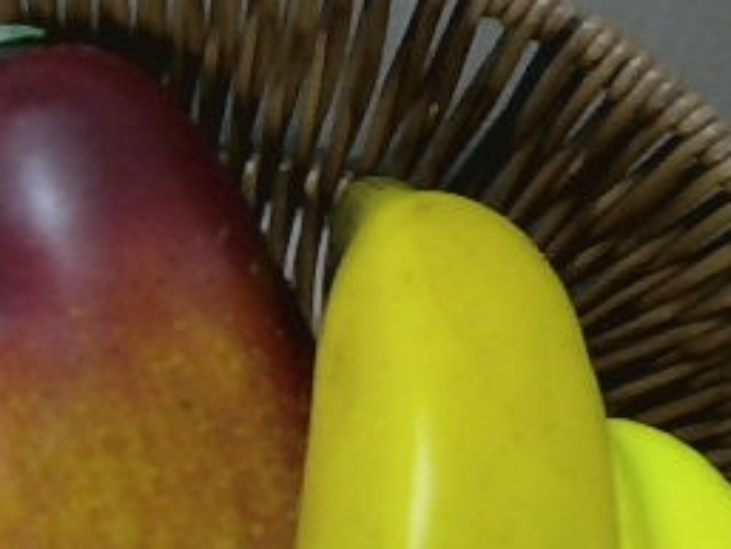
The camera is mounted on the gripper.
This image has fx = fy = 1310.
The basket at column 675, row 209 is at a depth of 21.9 centimetres.
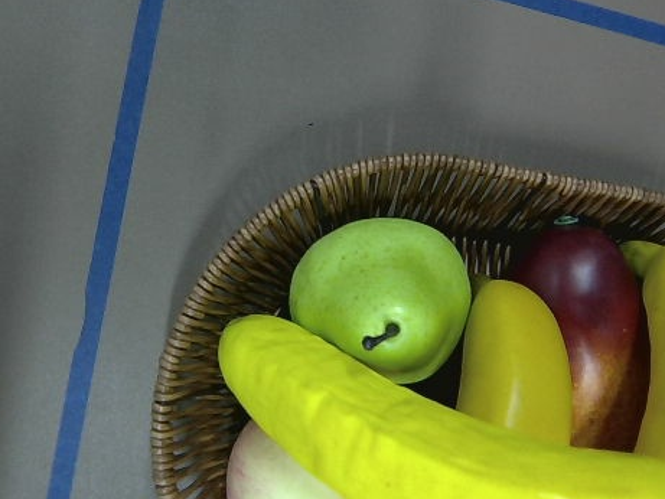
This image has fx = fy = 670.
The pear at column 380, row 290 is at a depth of 25.0 centimetres.
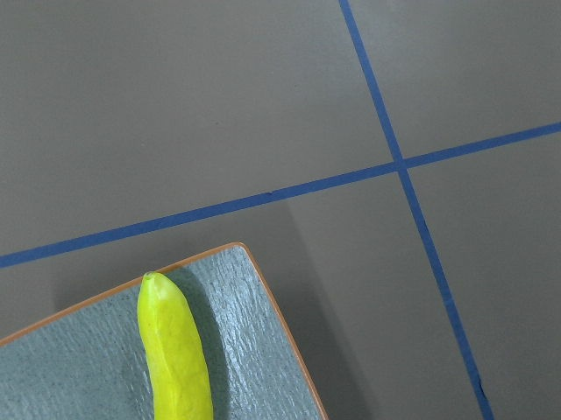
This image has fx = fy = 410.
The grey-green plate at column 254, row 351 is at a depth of 30.3 centimetres.
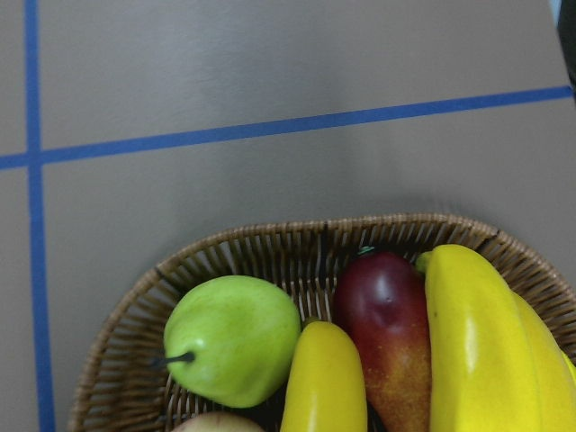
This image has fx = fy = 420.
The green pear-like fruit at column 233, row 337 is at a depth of 20.5 centimetres.
